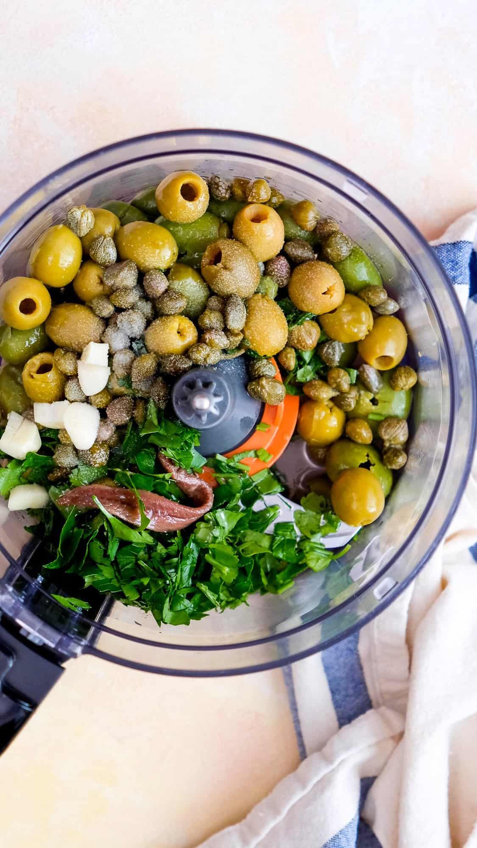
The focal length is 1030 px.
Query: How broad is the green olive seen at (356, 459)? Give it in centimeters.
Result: About 1.7 centimeters.
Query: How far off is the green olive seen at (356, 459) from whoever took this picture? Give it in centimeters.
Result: About 36.1 centimeters.
